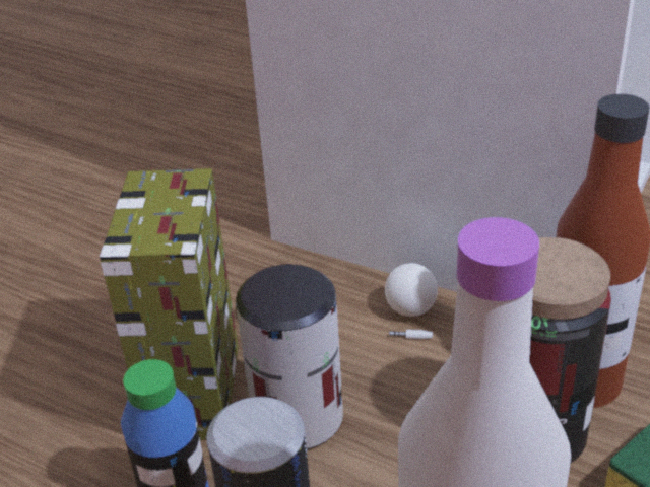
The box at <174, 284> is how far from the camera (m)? ~0.589 metres
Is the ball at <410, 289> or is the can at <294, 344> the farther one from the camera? the ball
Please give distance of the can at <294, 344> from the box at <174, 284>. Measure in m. ~0.085 metres
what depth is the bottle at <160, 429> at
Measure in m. ~0.571 metres
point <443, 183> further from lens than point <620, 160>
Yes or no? yes
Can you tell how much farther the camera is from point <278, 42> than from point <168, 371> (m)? ~0.162 metres
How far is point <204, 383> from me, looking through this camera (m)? ~0.641 metres
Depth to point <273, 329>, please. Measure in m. ~0.593 metres
